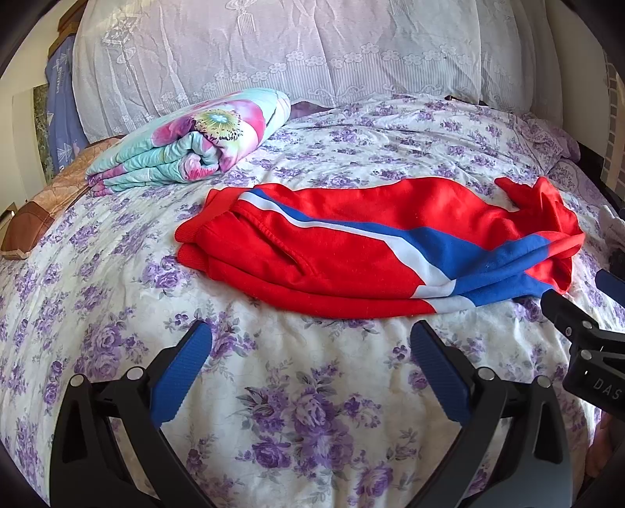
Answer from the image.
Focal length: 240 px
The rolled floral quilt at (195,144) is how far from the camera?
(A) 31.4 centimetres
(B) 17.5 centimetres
(A)
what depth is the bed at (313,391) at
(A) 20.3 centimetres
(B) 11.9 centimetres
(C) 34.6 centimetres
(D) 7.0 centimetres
(B)
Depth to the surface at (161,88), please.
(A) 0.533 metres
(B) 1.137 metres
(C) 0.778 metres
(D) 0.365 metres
(A)
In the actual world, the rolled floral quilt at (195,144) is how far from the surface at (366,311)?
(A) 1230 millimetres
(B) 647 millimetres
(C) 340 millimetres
(C)
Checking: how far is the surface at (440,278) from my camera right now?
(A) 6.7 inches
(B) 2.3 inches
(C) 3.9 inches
(A)
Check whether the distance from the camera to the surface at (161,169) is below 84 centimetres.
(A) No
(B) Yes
(B)
